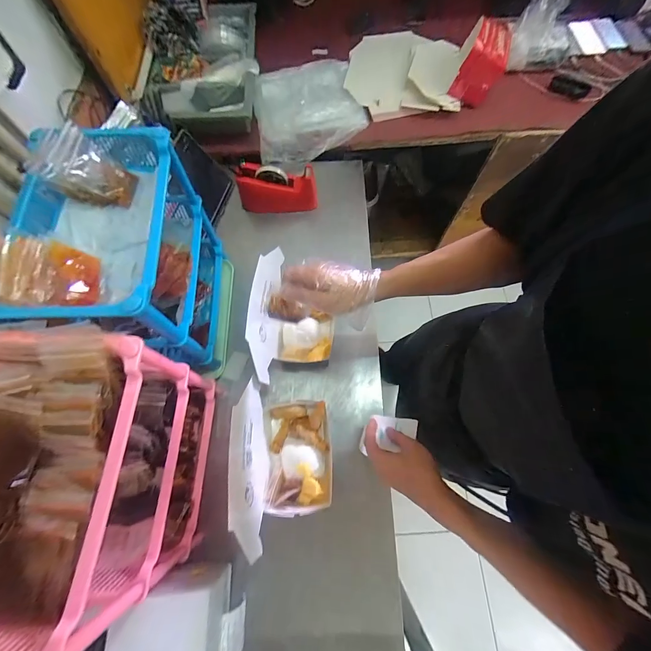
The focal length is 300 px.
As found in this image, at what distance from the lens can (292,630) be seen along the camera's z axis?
20.17 inches

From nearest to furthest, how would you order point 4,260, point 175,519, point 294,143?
point 4,260 < point 175,519 < point 294,143

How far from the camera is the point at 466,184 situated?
1543mm

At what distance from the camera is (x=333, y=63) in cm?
90.5

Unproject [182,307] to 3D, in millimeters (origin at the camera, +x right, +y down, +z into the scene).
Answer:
(-251, -32, 524)

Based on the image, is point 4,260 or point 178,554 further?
point 178,554

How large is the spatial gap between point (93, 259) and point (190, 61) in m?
0.816

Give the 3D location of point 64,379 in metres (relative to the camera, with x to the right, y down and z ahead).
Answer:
(-0.290, 0.060, 0.331)

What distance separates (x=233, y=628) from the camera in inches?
18.31

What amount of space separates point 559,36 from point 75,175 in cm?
126.9

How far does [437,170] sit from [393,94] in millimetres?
558

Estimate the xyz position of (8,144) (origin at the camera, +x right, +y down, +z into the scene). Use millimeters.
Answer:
(-509, -291, 479)

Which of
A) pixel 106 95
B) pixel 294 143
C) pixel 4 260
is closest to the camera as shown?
pixel 4 260

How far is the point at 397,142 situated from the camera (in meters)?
0.876

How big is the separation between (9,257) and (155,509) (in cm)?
38.2

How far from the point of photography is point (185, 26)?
85.3 cm

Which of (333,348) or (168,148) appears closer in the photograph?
(168,148)

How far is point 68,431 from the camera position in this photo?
1.030ft

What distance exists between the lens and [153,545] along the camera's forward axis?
0.406 m

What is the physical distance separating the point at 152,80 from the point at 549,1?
1.086 m

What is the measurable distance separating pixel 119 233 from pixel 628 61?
1.478 meters

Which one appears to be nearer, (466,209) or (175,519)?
(175,519)

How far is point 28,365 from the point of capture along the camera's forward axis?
33.0 cm
